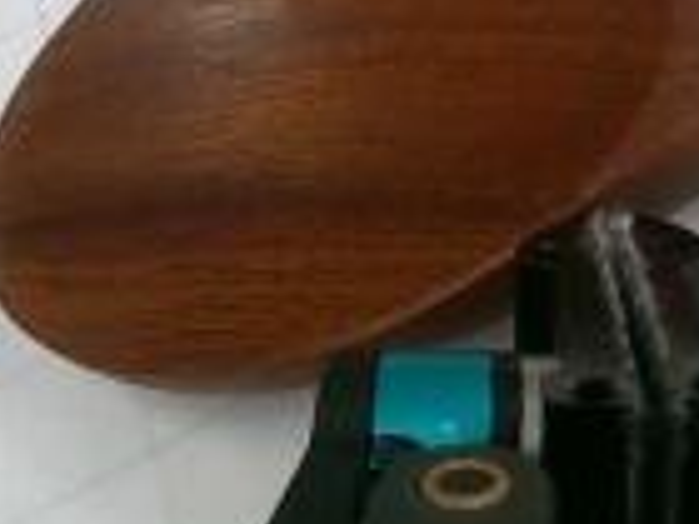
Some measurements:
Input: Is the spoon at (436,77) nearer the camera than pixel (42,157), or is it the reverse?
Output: spoon at (436,77)
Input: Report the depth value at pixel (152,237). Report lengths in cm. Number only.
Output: 12.9
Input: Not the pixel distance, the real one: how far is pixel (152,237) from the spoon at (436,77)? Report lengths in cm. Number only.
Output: 3.8
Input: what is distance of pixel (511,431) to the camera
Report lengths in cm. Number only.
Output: 7.6
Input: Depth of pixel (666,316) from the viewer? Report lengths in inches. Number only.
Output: 3.1
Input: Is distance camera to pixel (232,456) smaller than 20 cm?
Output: Yes.
